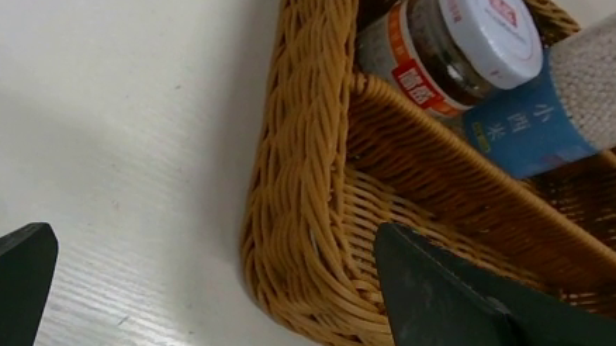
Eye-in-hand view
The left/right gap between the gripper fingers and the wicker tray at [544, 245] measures 193 mm right.
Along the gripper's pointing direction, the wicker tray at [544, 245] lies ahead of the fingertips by 92 mm.
